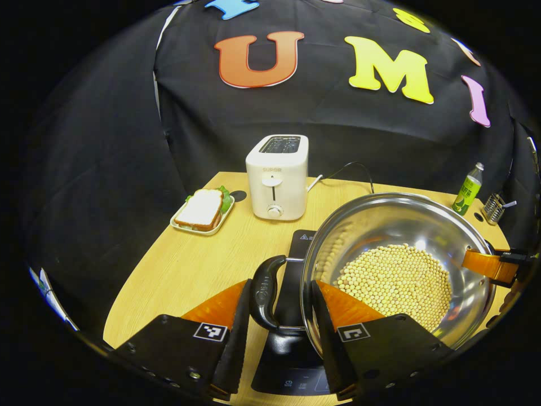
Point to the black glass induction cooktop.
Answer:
[289, 315]

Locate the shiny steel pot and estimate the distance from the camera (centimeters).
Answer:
[399, 265], 18.3 centimeters

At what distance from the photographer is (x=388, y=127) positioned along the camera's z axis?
1.521 feet

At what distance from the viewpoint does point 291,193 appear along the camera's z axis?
0.34m

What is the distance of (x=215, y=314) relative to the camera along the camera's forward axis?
0.279ft

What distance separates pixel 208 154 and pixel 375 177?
2.074ft

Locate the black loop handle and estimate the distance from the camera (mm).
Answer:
(265, 292), 120 mm

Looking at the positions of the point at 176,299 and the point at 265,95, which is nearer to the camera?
the point at 176,299

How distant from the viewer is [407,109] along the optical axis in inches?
16.09

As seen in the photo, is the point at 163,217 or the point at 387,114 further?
the point at 163,217

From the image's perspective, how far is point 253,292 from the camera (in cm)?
11.9

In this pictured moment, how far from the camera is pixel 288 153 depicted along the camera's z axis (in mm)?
326

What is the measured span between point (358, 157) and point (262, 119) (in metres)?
0.35

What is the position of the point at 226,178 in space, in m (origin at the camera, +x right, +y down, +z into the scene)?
(-0.148, -0.093, 0.591)

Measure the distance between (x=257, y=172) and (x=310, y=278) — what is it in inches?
9.15

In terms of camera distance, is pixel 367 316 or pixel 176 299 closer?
pixel 367 316

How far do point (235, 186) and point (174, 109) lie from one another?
1.419 ft

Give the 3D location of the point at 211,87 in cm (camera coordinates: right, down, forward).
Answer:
(-21.1, -44.0, 46.7)

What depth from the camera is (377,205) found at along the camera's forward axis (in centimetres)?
19.9

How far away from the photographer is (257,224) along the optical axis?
1.259ft
